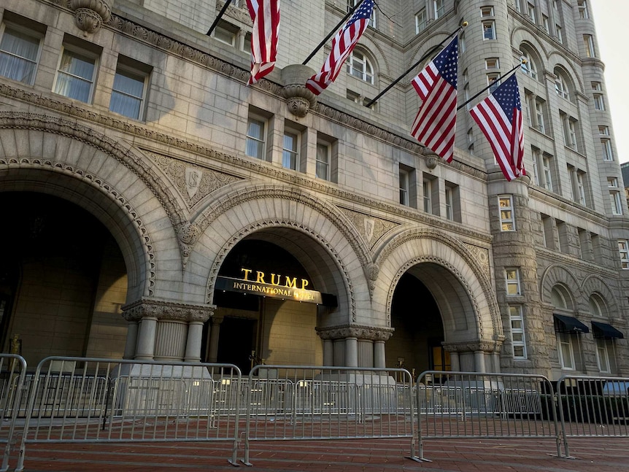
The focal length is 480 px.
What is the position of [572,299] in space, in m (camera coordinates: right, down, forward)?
(13.66, 3.36, 25.44)

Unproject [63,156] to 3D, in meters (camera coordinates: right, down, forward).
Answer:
(-6.39, -2.02, 12.21)

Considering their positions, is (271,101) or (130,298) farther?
(271,101)

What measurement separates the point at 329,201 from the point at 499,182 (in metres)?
10.5

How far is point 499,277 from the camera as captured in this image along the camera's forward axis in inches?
859

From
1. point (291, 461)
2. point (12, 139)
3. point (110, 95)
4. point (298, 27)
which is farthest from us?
point (298, 27)

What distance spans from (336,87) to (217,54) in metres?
11.1

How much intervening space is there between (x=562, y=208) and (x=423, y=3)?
16.7 meters

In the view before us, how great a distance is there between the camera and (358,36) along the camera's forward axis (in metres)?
15.3

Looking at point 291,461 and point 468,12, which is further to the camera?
point 468,12

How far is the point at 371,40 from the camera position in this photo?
30.3 m

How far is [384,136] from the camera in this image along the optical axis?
19922 millimetres

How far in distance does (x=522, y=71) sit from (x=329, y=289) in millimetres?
19261

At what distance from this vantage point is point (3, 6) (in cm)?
1239

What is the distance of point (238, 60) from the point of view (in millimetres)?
16156

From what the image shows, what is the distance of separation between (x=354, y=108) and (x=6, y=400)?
16052mm

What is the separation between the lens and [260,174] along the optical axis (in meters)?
15.7

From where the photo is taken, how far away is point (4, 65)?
491 inches

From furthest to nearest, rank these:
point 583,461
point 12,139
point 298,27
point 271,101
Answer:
point 298,27 > point 271,101 > point 12,139 > point 583,461

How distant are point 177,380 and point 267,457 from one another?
192cm

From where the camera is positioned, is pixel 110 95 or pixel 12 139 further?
pixel 110 95

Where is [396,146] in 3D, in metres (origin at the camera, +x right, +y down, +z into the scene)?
(3.46, -3.79, 20.27)

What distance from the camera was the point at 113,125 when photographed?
1315cm
